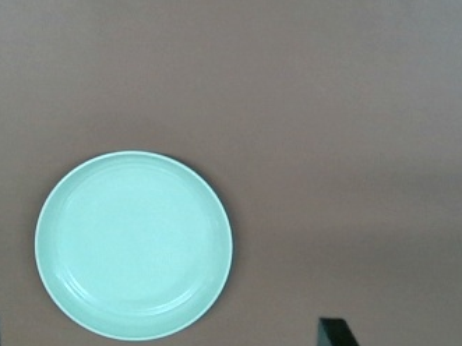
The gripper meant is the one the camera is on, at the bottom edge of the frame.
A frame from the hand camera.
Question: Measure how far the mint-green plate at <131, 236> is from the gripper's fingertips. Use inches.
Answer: 15.9

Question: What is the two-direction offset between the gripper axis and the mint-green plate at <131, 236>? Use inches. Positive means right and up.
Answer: [-2.2, -3.7]

